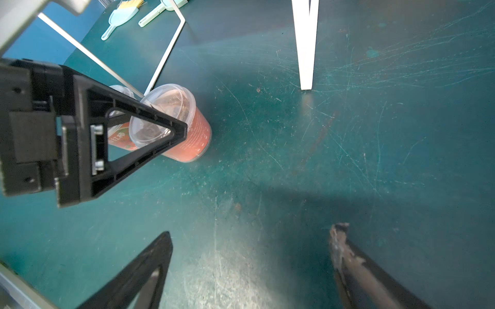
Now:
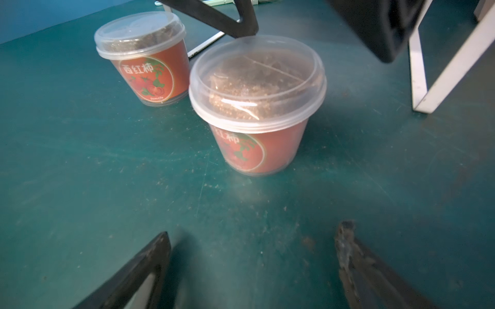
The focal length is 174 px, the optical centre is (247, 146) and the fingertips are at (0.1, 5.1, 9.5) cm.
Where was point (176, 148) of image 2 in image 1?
[161, 177]
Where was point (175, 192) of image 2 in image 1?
[168, 204]
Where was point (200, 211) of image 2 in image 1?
[183, 209]
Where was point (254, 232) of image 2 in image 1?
[211, 210]
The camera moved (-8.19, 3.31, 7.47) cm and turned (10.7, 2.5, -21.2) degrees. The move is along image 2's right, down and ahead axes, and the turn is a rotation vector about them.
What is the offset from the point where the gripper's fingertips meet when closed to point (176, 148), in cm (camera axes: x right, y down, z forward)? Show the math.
In image 1: (161, 177)
Lens distortion: small
With the camera's turn undone = (161, 177) rotated by (-10.7, -2.5, 21.2) degrees = (136, 175)
Shift in x = 136 - 176 = -40 px
Pixels from centre = 136 - 247 = -111 px
Depth = (focal length * move right - pixels from centre * move ahead) / shift = (174 * (-8.19) - (-111) * 7.47) / (-40) = (-1425.06 - (-829.17)) / (-40) = -595.89 / (-40) = 14.9 cm
Right of the camera = (x - centre x) * depth / focal length = (176 - 247) * 14.9 / 174 = -6.1 cm
Down from the camera = (y - centre y) * depth / focal length = (148 - 146) * 14.9 / 174 = 0.2 cm
From the fingertips = (right, down, depth) - fingertips = (-6.1, 0.2, 14.9) - (0.1, 5.1, 9.5) = (-6.2, -4.9, 5.4) cm
Between the fingers? no
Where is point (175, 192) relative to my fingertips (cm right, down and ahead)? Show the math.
In image 1: (168, 204)
Lens distortion: small
With the camera's turn undone = (168, 204) rotated by (-10.7, -2.5, 21.2) degrees = (130, 206)
Shift in x = 130 - 175 = -45 px
Pixels from centre = 130 - 247 = -117 px
Depth = (focal length * move right - pixels from centre * move ahead) / shift = (174 * (-8.19) - (-117) * 7.47) / (-45) = (-1425.06 - (-873.99)) / (-45) = -551.07 / (-45) = 12.2 cm
Right of the camera ≈ -5.0 cm
Down from the camera ≈ 3.0 cm
From the fingertips = (right, down, depth) - fingertips = (-5.0, 3.0, 12.2) - (0.1, 5.1, 9.5) = (-5.1, -2.1, 2.7) cm
Between the fingers? no
